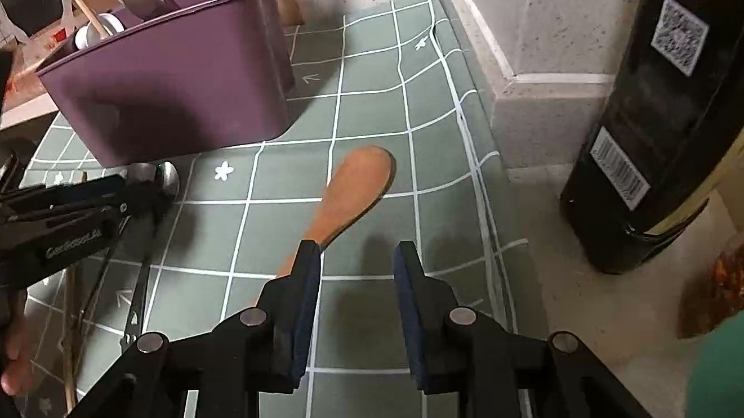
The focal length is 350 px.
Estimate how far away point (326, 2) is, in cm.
31.8
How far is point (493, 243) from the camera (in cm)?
14.4
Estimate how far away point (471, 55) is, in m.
0.203
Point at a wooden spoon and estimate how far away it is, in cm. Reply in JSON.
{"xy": [362, 176], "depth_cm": 19.9}
